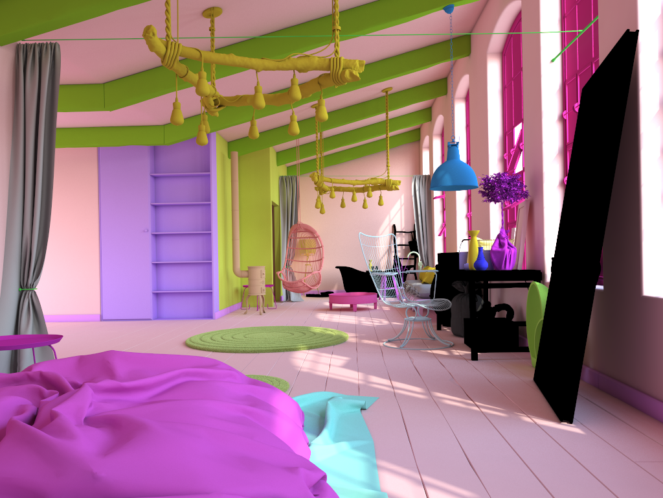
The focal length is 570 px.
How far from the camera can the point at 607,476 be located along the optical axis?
2.48 m

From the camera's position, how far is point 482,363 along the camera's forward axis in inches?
201

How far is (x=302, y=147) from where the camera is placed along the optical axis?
40.6 feet

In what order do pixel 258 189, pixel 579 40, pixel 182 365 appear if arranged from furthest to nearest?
pixel 258 189 > pixel 579 40 > pixel 182 365

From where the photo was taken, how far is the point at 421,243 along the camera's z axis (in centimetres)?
1253

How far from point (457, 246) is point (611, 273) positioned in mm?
5743

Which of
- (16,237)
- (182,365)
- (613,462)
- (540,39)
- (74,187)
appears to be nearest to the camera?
(613,462)

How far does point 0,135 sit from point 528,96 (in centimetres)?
471

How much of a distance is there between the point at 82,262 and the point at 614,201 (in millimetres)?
8009

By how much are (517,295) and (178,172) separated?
5.86 m

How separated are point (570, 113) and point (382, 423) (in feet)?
11.2

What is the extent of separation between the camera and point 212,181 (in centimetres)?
920

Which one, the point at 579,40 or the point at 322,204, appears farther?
the point at 322,204

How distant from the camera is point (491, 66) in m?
7.31

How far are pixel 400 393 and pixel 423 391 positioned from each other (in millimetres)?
178

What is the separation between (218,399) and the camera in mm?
2553

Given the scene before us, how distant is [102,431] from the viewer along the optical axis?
1.98 metres

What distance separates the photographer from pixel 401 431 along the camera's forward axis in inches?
125

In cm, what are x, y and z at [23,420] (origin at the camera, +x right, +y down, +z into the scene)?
(-114, 61, 212)

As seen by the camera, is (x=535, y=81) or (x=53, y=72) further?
(x=535, y=81)

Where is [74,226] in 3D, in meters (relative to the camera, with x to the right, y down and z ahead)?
(-4.14, -0.47, 9.24)

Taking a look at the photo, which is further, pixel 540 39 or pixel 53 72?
pixel 540 39

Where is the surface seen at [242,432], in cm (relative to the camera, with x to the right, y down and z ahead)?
(-35, 69, 225)
